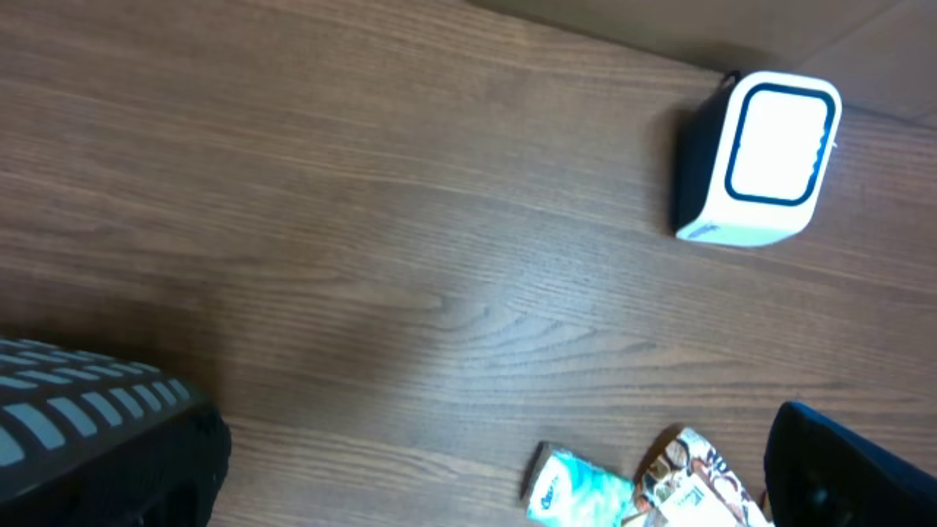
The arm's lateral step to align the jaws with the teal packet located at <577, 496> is 8.2 cm to the right.
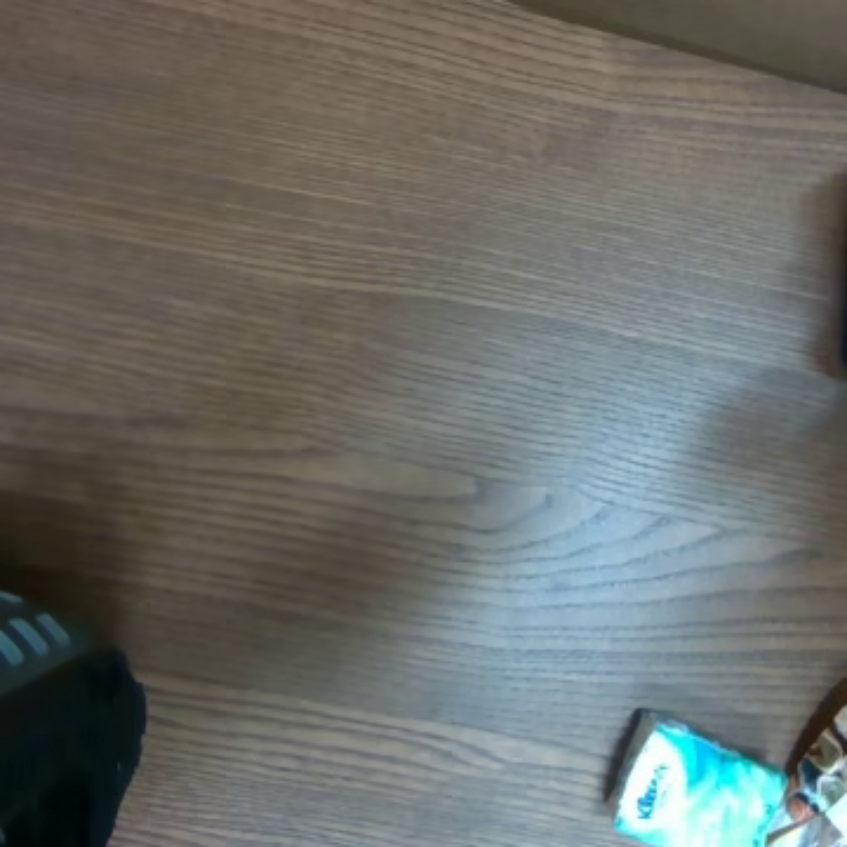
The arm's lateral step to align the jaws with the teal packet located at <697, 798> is 7.9 cm to the right.
